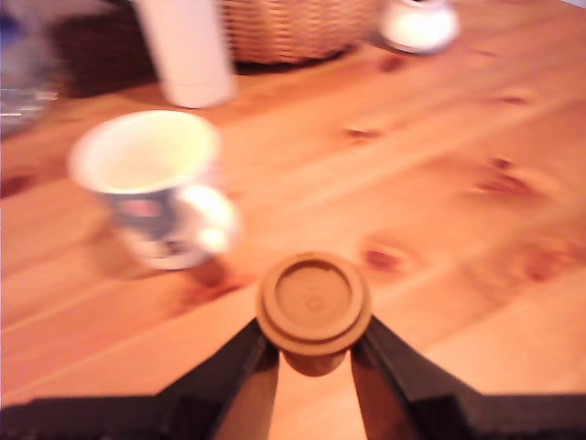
**Question:** Distance from camera to the spot at (477,284): does it exceed 20 cm? (yes/no)
**Answer:** yes

**Question:** How far does the camera sit from the wooden table at (458,230)? Tell me briefly.
**Answer:** 29.7 cm.

**Question:** Compute the norm of the vector from the wooden table at (458,230) to the brown coffee capsule at (313,303). Tell me briefly.
**Answer:** About 22.2 cm, straight-line.

**Question:** What's the additional depth of the spot at (160,313) compared with the brown coffee capsule at (313,303)? Tell me briefly.
**Answer:** 15.9 cm, approximately.

**Question:** whats closer to the camera the spot at (394,381) or the spot at (114,39)
Tell me briefly.
**Answer:** the spot at (394,381)

**Question:** Check if the spot at (262,262) is closer to camera than the spot at (417,342). (yes/no)
**Answer:** no

**Question:** Work out how far the spot at (554,17) is from the camera's viewpoint. Tell me briefly.
**Answer:** About 52.4 cm.

